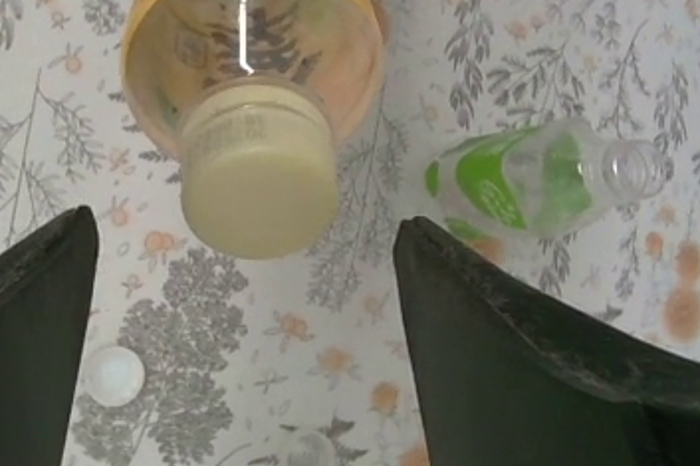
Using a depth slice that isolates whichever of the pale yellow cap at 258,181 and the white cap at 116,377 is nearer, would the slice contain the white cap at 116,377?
no
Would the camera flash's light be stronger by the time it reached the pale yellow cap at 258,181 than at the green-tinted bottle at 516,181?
yes
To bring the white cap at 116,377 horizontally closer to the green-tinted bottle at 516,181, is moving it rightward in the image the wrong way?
no
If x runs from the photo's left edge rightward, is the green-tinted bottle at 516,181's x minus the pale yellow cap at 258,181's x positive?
yes
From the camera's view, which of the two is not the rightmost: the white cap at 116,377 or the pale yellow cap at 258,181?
the white cap
